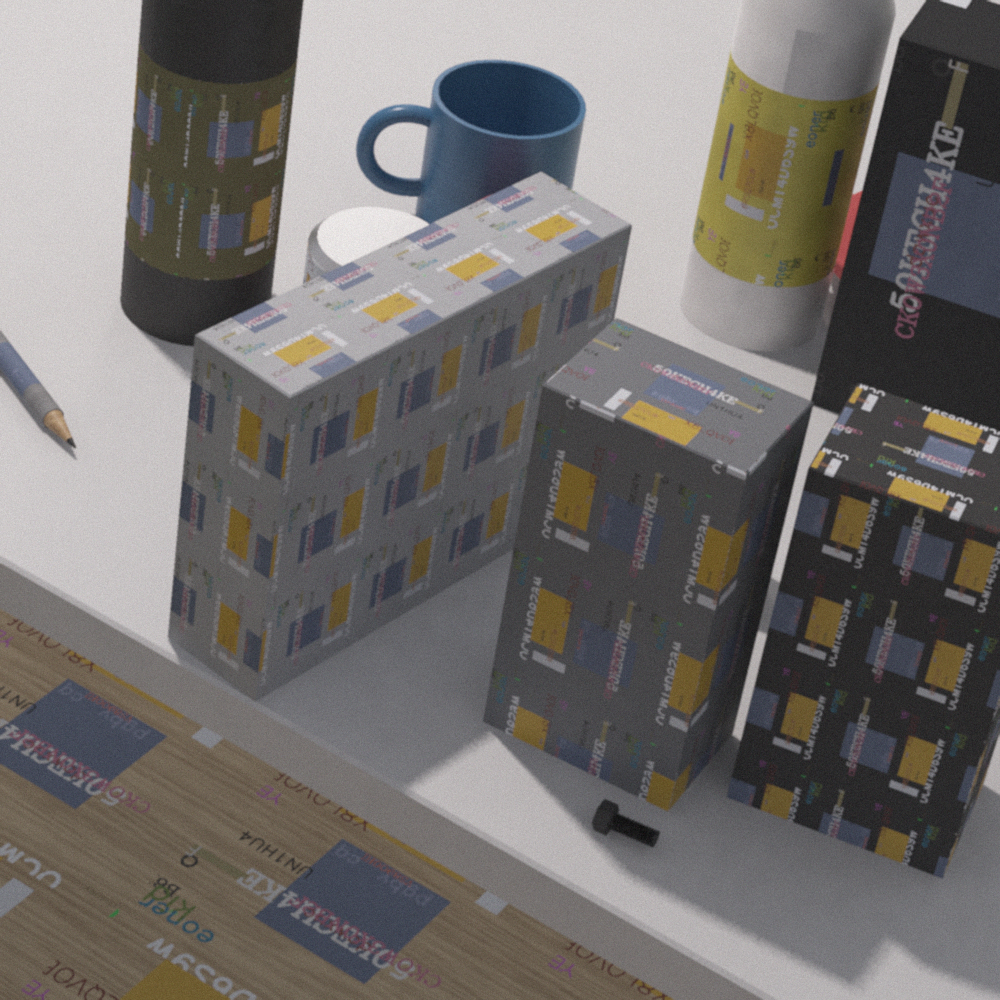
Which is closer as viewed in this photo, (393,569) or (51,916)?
(393,569)

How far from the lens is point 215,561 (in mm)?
1269

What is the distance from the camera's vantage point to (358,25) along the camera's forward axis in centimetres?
177.9

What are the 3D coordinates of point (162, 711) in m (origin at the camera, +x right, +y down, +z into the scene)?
(-0.291, 0.182, 2.594)

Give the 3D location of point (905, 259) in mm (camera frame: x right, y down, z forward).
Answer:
(197, -117, 1461)

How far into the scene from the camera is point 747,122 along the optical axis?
149.1 cm

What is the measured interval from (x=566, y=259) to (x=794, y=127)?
0.742 ft

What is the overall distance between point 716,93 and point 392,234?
17.82 inches

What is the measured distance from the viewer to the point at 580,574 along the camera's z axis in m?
1.230

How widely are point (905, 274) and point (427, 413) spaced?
0.998 ft

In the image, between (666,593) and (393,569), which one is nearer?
(666,593)

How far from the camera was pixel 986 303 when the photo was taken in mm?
1456

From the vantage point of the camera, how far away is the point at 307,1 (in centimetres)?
179.4

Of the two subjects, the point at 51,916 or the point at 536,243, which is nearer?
the point at 536,243

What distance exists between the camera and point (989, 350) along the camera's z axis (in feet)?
4.821

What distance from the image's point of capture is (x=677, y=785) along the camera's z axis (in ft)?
4.152

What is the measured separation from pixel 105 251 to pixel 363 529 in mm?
333
